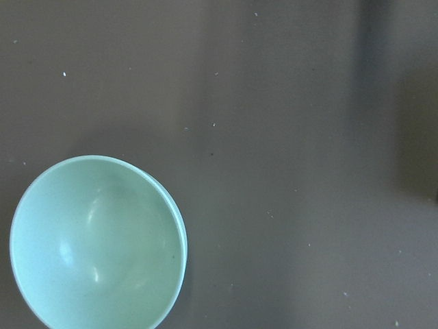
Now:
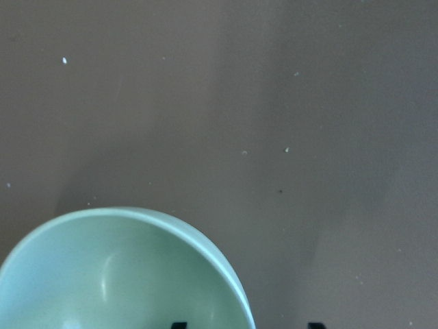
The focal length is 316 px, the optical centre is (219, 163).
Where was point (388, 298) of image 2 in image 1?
[291, 226]
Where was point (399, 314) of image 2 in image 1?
[300, 238]
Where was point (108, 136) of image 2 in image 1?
[93, 124]
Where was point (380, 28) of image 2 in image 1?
[268, 40]
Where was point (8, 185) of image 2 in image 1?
[24, 163]
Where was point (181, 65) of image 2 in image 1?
[142, 72]
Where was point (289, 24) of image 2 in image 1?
[210, 41]
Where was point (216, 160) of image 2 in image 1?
[167, 135]
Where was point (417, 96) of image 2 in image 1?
[296, 83]
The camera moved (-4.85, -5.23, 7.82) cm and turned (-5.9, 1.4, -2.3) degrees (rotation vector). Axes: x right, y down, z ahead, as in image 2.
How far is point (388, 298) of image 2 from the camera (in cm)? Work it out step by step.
Same point in image 1: (291, 226)
Lens distortion: small
Corrected for the turn = (291, 226) rotated by (5.9, -1.4, 2.3) degrees = (280, 195)
Parallax in x = 280 − 388 = -108 px
Pixels from centre = 280 − 219 = 61 px
Depth = (focal length × move right − pixels from centre × move ahead) ÷ parallax = (316 × (-4.85) − 61 × 7.82) ÷ (-108) = (-1532.6 − 477.02) ÷ (-108) = -2009.62 ÷ (-108) = 18.6 cm
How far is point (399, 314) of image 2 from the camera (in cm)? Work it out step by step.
Same point in image 1: (300, 238)
Lens distortion: small
Corrected for the turn = (300, 238) rotated by (5.9, -1.4, 2.3) degrees = (288, 207)
Parallax in x = 288 − 399 = -111 px
Pixels from centre = 288 − 219 = 69 px
Depth = (focal length × move right − pixels from centre × move ahead) ÷ parallax = (316 × (-4.85) − 69 × 7.82) ÷ (-111) = (-1532.6 − 539.58) ÷ (-111) = -2072.18 ÷ (-111) = 18.7 cm
